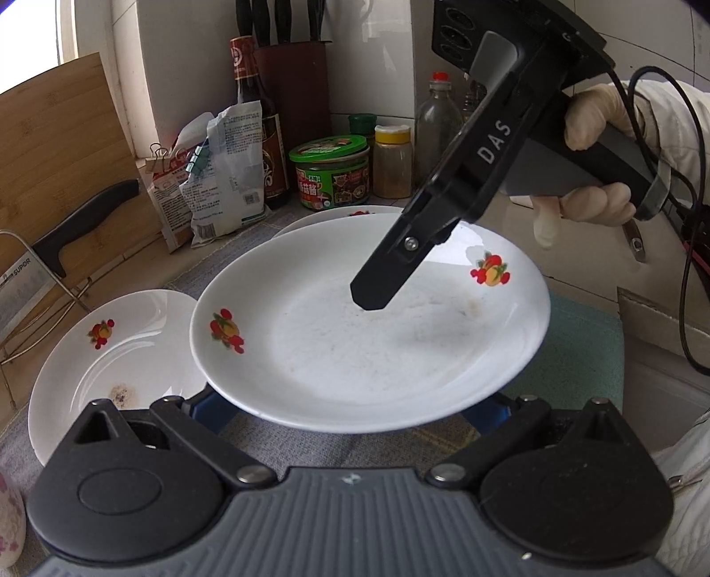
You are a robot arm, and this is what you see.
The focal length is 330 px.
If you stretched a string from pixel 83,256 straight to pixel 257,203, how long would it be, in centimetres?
Roughly 21.4 cm in a straight line.

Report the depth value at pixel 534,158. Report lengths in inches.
Roughly 5.2 in.

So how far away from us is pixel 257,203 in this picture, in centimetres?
Roughly 37.8 cm from the viewpoint.

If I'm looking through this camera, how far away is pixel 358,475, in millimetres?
That's 59 mm.

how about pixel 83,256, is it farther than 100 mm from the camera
yes

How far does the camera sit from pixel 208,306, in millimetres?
Its depth is about 149 mm.

